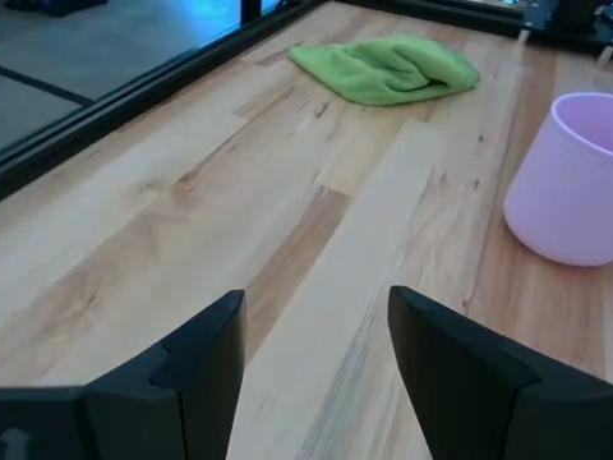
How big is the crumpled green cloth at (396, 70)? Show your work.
Physical size: about 17.6 cm
Endpoints: (315, 78), (471, 63)
Apparent size = sqrt((471 - 315)^2 + (78 - 63)^2) = 157 px
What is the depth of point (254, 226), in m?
0.298
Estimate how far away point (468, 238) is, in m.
0.301
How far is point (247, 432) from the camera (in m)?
0.198
